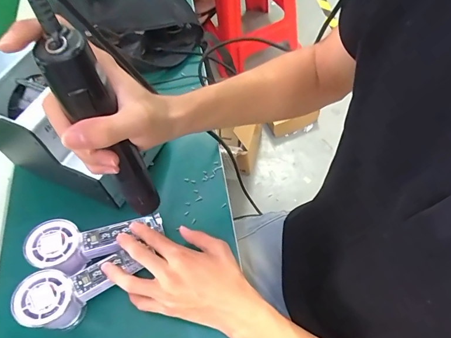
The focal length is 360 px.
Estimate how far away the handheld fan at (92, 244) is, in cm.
42.6
